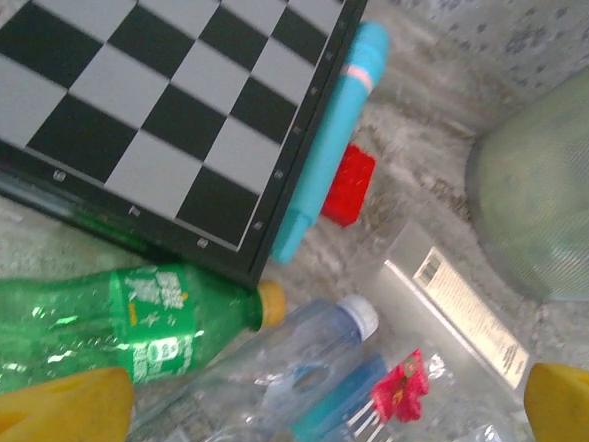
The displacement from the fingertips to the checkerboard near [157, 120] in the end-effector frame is 100 mm left, 36 mm up and 169 mm forward.
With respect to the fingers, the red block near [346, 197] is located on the right.
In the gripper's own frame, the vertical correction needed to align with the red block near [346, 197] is 32 mm down.
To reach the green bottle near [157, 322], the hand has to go left.
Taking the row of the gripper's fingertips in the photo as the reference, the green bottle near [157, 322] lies above it.
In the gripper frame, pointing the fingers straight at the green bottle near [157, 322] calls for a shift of 79 mm left and 43 mm down.
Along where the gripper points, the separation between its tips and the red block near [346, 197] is 227 mm.
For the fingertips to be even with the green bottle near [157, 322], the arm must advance 80 mm.
